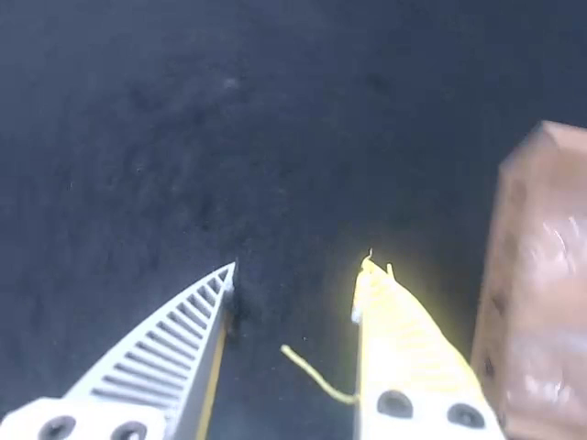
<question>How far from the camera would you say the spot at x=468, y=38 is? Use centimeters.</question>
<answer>approximately 28.6 centimeters</answer>
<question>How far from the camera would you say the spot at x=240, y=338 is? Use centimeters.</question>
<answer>approximately 24.5 centimeters</answer>
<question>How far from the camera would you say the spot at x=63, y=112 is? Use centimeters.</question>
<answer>approximately 31.4 centimeters</answer>
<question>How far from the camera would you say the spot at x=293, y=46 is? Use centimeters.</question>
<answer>approximately 29.6 centimeters</answer>
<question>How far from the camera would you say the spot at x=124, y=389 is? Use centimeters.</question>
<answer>approximately 8.3 centimeters</answer>
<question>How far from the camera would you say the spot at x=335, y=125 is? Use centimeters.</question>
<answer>approximately 27.7 centimeters</answer>
